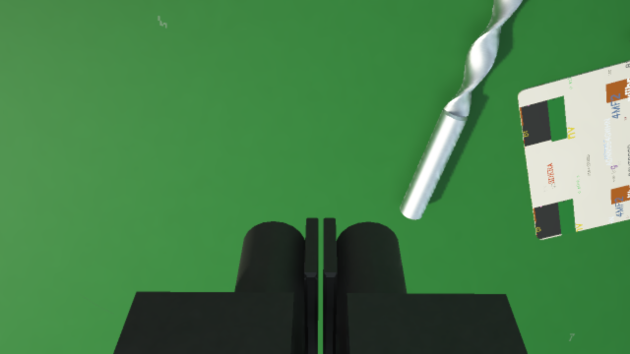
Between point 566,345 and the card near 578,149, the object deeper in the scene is point 566,345.
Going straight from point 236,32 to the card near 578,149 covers 16.2 cm.
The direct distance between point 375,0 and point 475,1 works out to 4.0 cm.
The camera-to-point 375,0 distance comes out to 23.5 cm.
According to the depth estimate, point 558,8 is 23.8 cm from the camera.
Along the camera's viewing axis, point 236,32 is 24.2 cm out.
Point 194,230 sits 29.7 cm from the camera.
